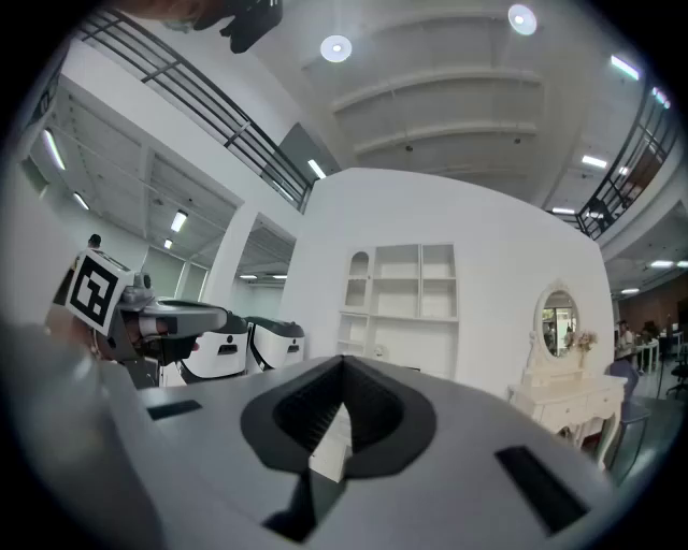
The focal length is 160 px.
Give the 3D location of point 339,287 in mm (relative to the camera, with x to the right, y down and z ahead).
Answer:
(-81, 130, 1822)

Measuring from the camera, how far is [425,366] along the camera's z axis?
3.899ft

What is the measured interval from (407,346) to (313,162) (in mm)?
4678

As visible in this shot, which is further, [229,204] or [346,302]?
[229,204]

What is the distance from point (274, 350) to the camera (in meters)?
1.258

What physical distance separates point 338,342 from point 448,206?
182.9 centimetres

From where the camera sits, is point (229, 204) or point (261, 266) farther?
point (261, 266)

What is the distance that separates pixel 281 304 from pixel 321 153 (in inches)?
160.89

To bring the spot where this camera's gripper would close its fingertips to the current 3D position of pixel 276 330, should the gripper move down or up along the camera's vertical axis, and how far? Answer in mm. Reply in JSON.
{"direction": "down", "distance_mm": 430}

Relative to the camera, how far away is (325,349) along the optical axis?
1.644 m

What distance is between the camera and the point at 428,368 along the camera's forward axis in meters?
1.170

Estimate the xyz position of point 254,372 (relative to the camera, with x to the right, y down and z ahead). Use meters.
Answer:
(-0.782, 0.820, 1.150)

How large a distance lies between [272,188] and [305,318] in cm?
190.4

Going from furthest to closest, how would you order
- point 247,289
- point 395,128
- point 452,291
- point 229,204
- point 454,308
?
point 247,289, point 395,128, point 229,204, point 452,291, point 454,308

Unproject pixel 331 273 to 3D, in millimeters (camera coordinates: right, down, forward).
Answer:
(-176, -31, 1935)

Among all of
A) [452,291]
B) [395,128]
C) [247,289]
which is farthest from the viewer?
[247,289]

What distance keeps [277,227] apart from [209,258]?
3785mm

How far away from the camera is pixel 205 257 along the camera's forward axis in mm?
4124

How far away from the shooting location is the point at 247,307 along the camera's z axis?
513.5 centimetres

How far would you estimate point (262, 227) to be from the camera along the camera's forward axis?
2.338 metres

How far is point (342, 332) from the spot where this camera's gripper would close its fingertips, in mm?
1435

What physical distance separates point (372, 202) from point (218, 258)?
200.6cm

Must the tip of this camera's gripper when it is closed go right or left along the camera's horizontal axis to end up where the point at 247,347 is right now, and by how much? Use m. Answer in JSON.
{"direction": "left", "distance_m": 0.876}

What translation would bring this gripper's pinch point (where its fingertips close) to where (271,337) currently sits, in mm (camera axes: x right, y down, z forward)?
(-642, 485, 1176)

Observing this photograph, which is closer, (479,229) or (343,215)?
(479,229)

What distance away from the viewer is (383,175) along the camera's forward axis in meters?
2.161

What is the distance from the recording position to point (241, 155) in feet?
6.271
